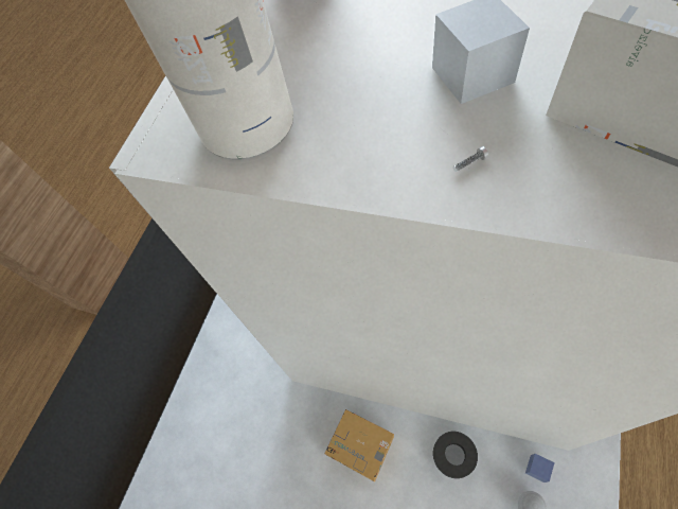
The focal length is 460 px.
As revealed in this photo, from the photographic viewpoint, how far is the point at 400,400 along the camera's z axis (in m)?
0.720

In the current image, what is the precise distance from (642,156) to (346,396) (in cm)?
63.1

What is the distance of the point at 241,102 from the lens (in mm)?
261

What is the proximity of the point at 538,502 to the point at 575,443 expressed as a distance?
0.324 ft

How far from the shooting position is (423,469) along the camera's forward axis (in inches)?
28.70

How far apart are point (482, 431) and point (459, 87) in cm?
61.7

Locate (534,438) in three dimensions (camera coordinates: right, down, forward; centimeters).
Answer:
(30.1, 28.3, 70.6)

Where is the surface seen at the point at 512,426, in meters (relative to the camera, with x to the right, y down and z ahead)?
(0.255, 0.254, 0.676)

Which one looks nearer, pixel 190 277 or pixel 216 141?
pixel 216 141

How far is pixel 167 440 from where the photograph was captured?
0.797m

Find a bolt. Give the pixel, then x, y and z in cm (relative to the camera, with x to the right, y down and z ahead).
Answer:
(478, 155), at (8.4, -6.0, 27.6)

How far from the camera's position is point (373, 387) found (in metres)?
0.691

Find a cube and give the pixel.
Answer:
[539,468]

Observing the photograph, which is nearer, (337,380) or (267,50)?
(267,50)

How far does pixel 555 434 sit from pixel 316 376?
357 millimetres

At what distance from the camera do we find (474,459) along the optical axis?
0.710m

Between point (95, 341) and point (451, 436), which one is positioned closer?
point (95, 341)

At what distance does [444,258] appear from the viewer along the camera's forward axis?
29.4 cm

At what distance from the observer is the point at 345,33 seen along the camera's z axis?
0.354 m
